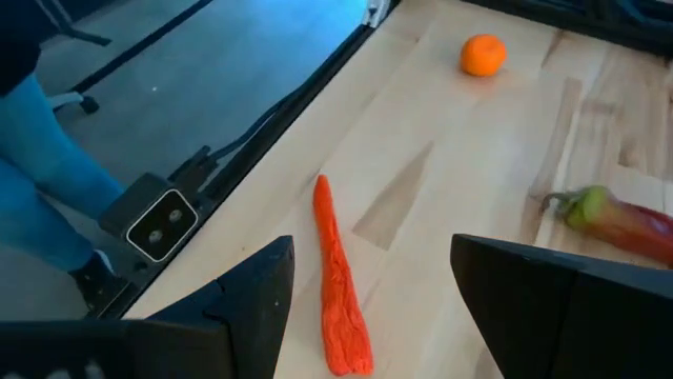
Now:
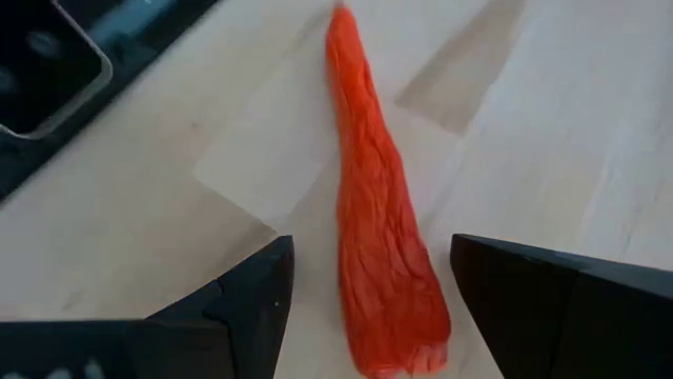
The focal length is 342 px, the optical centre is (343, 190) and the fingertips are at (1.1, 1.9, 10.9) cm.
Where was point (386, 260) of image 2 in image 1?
[343, 322]
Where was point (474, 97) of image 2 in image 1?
[394, 228]
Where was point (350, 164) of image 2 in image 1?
[327, 273]
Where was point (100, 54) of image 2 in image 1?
[192, 210]
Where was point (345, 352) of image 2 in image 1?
[324, 368]
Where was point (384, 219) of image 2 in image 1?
[341, 304]
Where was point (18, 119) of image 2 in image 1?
[158, 253]
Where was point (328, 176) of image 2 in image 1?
[316, 279]
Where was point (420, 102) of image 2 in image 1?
[365, 232]
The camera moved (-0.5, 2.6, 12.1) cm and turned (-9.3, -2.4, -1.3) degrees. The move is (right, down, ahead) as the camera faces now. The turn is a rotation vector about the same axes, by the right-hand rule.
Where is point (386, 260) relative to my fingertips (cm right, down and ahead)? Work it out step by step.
Same point in image 1: (343, 322)
Lens distortion: small, but there's too little parallax to triangulate reliably
Depth by eye ≈ 9.6 cm
Right of the camera = (x − centre x) × depth / focal length = (386 − 343) × 9.6 / 342 = 1.2 cm
Down from the camera = (y − centre y) × depth / focal length = (260 − 190) × 9.6 / 342 = 2.0 cm
From the fingertips = (right, down, depth) − fingertips = (1.2, 2.0, 9.6) − (1.1, 1.9, 10.9) = (0.1, 0.1, -1.3) cm
Between the fingers? yes
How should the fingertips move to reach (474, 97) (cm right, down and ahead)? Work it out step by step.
Same point in image 1: (394, 228)
Lens distortion: small
Corrected for the turn = (394, 228) rotated by (9.3, 2.4, 1.3) degrees = (408, 174)
Parallax in y = 174 − 97 = 77 px
Pixels from centre = 174 − 190 = -16 px
Depth = (focal length × move down − pixels from centre × move ahead) / parallax = (342 × 2.6 − (-16) × 12.1) / 77 = (889.2 − (-193.6)) / 77 = 1082.8 / 77 = 14.1 cm
Right of the camera = (x − centre x) × depth / focal length = (474 − 343) × 14.1 / 342 = 5.4 cm
Down from the camera = (y − centre y) × depth / focal length = (97 − 190) × 14.1 / 342 = -3.8 cm
From the fingertips = (right, down, depth) − fingertips = (5.4, -3.8, 14.1) − (1.1, 1.9, 10.9) = (4.3, -5.7, 3.2) cm
Between the fingers? no
